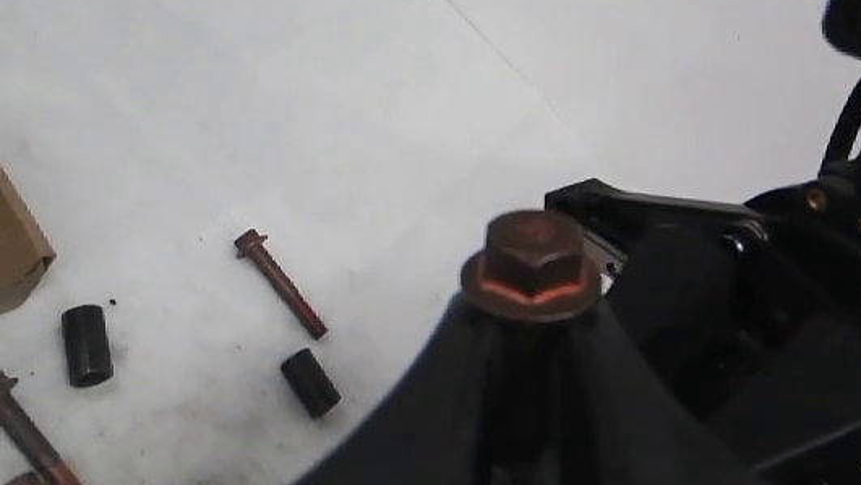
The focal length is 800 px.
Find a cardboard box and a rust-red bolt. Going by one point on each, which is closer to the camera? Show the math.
Cardboard box: pixel (26, 253), depth ~ 35.5 cm
Rust-red bolt: pixel (531, 274), depth ~ 10.2 cm
Depths: 10.2 < 35.5
Answer: rust-red bolt
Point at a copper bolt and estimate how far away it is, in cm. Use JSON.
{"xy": [23, 432], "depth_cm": 33.6}
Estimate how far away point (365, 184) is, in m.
0.562
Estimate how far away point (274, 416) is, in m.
0.417
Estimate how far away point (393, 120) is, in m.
0.623
